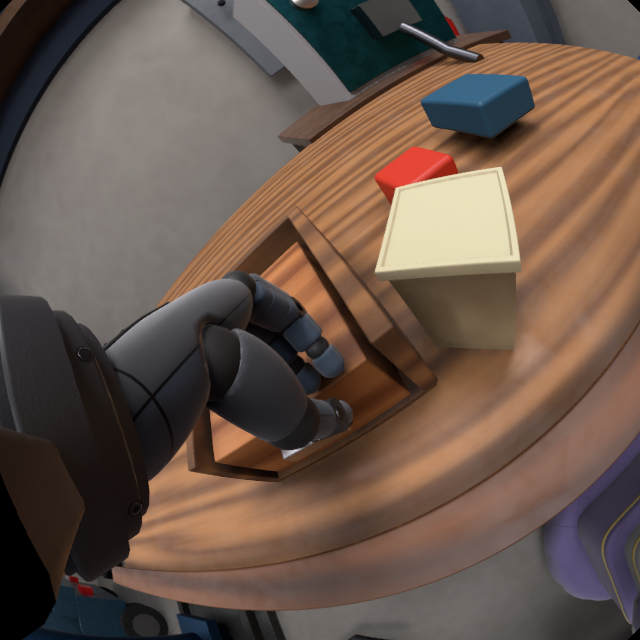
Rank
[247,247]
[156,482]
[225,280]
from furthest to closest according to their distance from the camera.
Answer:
[247,247], [156,482], [225,280]

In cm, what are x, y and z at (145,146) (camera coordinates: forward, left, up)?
(131.1, 122.2, 121.5)

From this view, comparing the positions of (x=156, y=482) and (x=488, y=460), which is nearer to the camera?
(x=488, y=460)

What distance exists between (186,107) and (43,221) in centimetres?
149.6

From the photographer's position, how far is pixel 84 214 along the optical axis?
139.4 centimetres

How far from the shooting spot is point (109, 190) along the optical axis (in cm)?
138.7

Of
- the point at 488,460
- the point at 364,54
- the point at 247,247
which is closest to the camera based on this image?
the point at 488,460

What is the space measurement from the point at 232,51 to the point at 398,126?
65.01 inches

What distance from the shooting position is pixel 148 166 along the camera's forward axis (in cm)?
141.4

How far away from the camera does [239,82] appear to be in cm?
125.0

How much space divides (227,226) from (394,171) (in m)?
0.716

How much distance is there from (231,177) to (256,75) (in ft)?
2.624

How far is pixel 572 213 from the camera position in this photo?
7.03 inches

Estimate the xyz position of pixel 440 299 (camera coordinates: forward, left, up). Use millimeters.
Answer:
(155, -75, 13)

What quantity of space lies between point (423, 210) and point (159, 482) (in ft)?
1.983

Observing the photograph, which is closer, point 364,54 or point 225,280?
point 225,280

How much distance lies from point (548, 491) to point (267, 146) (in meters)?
2.117

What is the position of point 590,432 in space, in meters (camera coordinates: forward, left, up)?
(0.089, -0.160, -0.067)

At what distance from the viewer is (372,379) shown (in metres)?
0.173

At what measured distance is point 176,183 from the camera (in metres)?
1.579

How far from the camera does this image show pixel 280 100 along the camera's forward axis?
142.4 centimetres

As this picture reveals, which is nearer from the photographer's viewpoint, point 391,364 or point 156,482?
point 391,364

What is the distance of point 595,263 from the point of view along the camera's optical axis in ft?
0.489
